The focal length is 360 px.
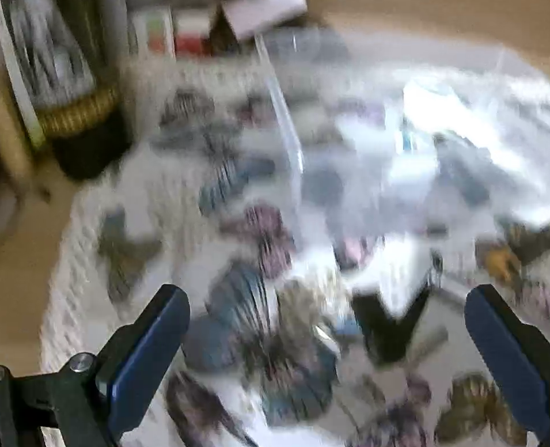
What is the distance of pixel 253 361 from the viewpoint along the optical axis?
0.535ft

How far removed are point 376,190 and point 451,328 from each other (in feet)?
0.29

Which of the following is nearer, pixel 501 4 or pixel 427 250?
pixel 427 250

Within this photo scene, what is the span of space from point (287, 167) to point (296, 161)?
99 millimetres

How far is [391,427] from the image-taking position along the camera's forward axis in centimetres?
13.9

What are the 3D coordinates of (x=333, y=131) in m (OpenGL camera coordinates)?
(0.047, 0.076, -0.283)

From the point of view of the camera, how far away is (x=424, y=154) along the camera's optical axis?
15.4 cm

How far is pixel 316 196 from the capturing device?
0.17 m

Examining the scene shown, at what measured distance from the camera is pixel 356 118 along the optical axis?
0.977 ft

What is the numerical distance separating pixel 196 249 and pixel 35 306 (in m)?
0.12

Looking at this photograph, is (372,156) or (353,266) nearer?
(372,156)

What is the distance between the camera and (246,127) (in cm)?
27.6

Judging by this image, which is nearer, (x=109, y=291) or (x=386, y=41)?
(x=109, y=291)

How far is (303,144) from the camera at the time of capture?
0.27 m

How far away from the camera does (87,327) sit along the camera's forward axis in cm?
16.6

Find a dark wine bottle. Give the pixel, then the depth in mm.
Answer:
[57,49], 170 mm

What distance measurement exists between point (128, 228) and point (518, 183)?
254 mm

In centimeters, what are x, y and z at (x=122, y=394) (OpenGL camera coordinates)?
(-3.7, -4.0, -7.1)
